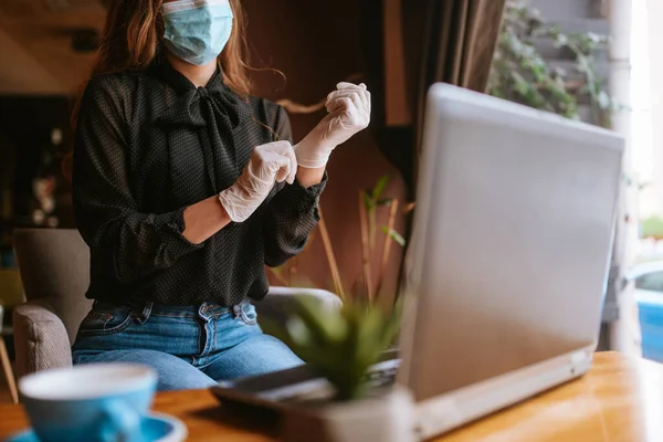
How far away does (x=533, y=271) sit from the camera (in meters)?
0.69

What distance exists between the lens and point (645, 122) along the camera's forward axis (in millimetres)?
2396

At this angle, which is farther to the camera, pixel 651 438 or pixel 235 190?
pixel 235 190

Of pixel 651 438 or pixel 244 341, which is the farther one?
pixel 244 341

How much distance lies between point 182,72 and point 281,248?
1.45 feet

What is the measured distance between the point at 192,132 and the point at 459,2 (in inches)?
50.5

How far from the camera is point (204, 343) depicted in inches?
47.9

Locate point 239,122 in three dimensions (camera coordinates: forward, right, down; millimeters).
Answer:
(1439, -200, -214)

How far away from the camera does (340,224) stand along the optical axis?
3.08 meters

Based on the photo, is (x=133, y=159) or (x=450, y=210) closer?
(x=450, y=210)

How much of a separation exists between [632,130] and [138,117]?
1861 millimetres

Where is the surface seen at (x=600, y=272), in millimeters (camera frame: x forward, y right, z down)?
(834, 337, 64)

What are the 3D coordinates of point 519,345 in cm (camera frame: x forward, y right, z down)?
(70, 20, 13)

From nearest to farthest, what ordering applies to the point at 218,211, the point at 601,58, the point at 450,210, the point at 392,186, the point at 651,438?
the point at 450,210
the point at 651,438
the point at 218,211
the point at 601,58
the point at 392,186

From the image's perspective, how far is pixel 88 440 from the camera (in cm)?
49

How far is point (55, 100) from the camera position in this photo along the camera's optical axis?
805cm

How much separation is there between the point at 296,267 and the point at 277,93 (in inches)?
31.9

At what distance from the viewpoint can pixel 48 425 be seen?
0.49 metres

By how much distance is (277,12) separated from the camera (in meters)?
3.08

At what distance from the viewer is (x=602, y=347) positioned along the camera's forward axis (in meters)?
2.38

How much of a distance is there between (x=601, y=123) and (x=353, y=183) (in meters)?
1.09

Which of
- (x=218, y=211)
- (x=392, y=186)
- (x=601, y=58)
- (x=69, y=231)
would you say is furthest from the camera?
(x=392, y=186)

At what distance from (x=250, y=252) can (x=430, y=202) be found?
34.0 inches
